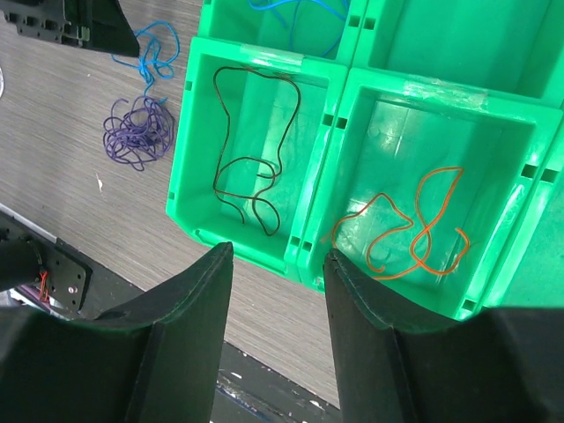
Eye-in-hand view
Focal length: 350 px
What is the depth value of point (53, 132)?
~43.4 cm.

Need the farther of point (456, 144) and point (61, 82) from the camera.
Point (61, 82).

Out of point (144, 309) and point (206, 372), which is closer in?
Point (144, 309).

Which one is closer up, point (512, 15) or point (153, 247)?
Point (512, 15).

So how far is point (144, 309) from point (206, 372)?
~3.6 cm.

